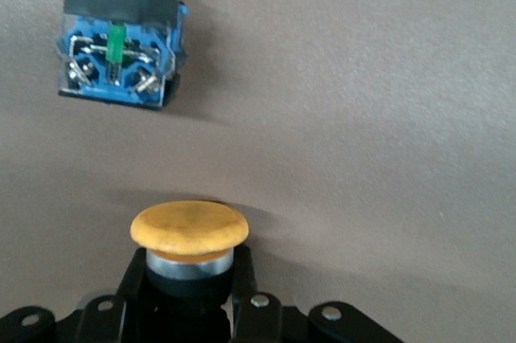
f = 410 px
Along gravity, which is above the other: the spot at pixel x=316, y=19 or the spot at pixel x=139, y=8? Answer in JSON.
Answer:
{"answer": "spot at pixel x=139, y=8"}
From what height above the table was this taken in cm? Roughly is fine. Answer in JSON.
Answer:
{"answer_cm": 15}
